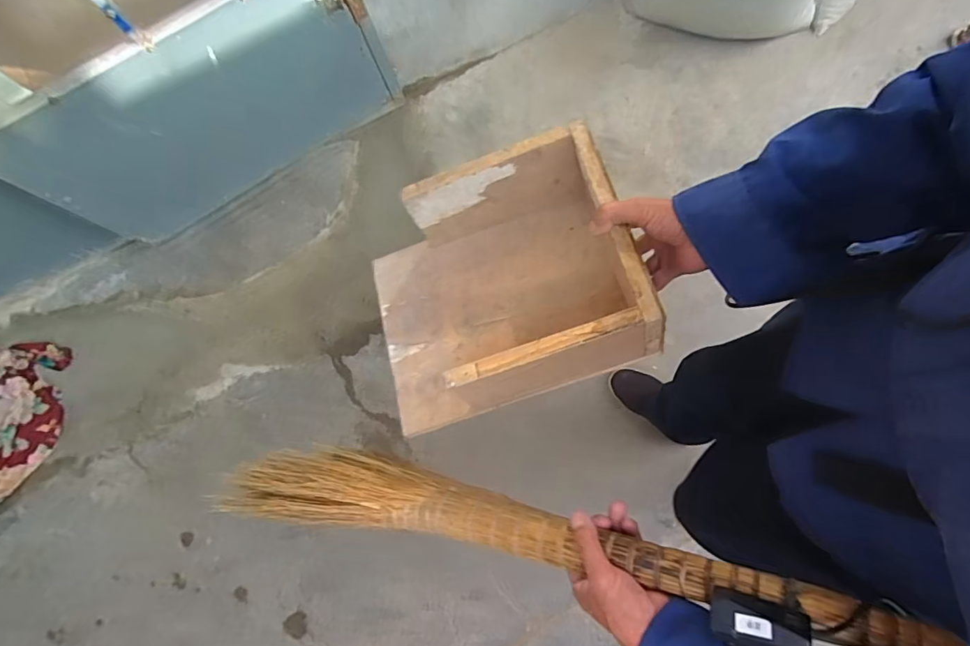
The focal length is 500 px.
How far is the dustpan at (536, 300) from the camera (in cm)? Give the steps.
Edge pixels: (381, 322), (633, 238)
Physical span ≈ 29.2 cm
Span in the image = √((633 − 381)² + (322 − 238)²) = 266 px
Distance = focal length × physical span ÷ span in the image = 500 × 29.2 ÷ 266 = 54.9 cm
